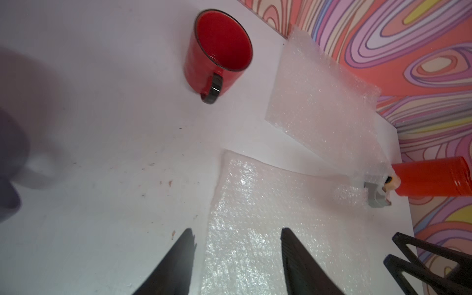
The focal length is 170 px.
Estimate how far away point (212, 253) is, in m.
0.237
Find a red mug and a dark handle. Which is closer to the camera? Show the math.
Red mug: at (228, 51), depth: about 28.0 cm
Dark handle: at (209, 98), depth: about 22.4 cm
Compare the depths: 22.4 < 28.0
Closer to the camera: dark handle
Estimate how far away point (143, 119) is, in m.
0.232
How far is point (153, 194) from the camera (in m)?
0.218
